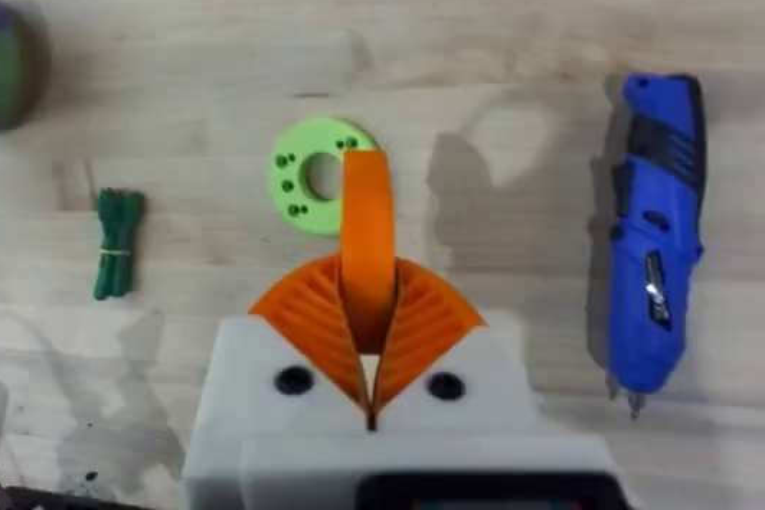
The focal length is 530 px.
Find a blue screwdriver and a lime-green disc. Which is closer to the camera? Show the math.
Blue screwdriver: at (660, 173), depth ≈ 32.8 cm
Lime-green disc: at (330, 136), depth ≈ 39.5 cm
Depths: 32.8 < 39.5
Answer: blue screwdriver
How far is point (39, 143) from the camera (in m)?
0.483
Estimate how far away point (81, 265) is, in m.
0.490
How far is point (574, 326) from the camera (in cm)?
39.0
